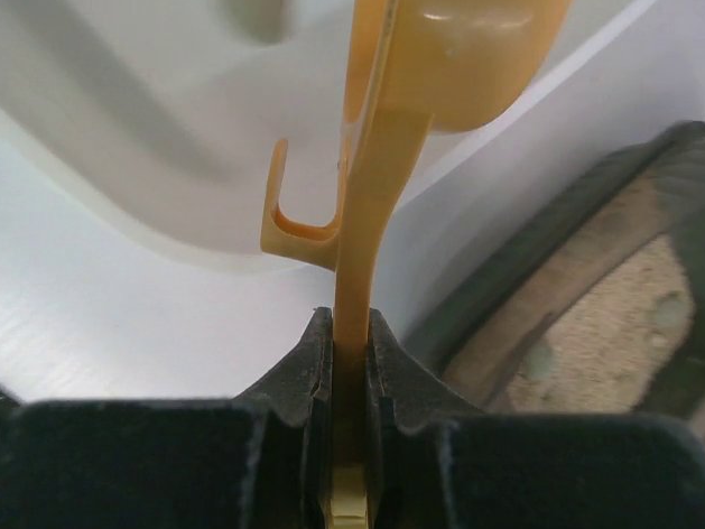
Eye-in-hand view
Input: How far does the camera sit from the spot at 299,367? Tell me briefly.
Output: Its depth is about 101mm.
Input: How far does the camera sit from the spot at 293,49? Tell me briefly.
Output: Its depth is about 245mm.
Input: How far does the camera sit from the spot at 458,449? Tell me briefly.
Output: Its depth is about 33mm.
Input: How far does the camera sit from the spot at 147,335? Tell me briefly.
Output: Its depth is about 242mm.
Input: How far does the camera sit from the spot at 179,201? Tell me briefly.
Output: Its depth is about 232mm.
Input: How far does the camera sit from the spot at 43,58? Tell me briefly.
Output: Its depth is about 197mm.
